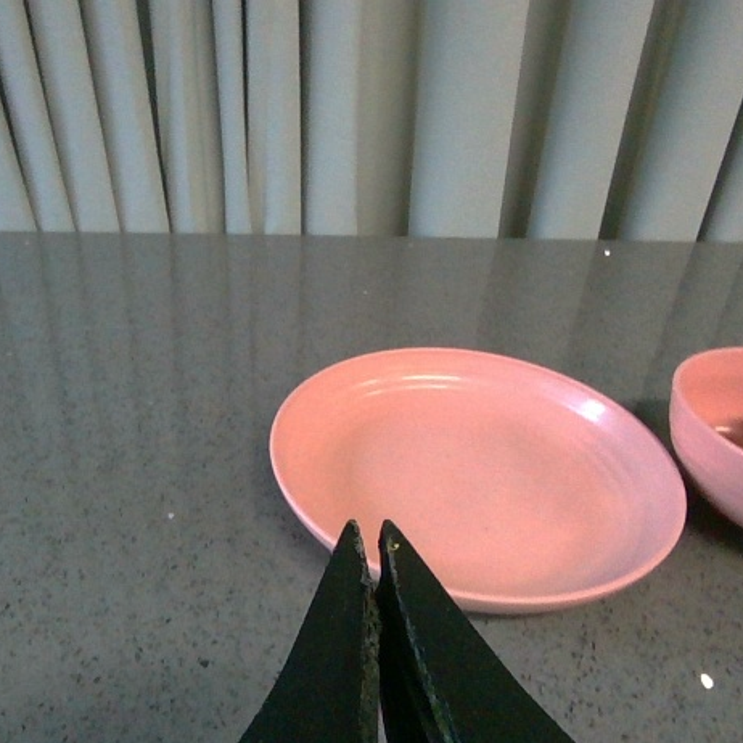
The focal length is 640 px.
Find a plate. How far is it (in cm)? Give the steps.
Pixel: (529, 489)
Endpoints: (292, 392), (663, 558)
Size in pixels = sqrt((663 - 292)**2 + (558 - 392)**2) = 406 px
Real size ~ 19.1 cm
Depth = focal length * real size / size in pixels = 640 * 19.1 / 406 = 30.1 cm
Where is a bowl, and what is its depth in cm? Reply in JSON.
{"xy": [729, 393], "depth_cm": 34.8}
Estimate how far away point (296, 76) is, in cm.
60.5
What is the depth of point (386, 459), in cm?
34.2
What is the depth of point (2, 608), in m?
0.260
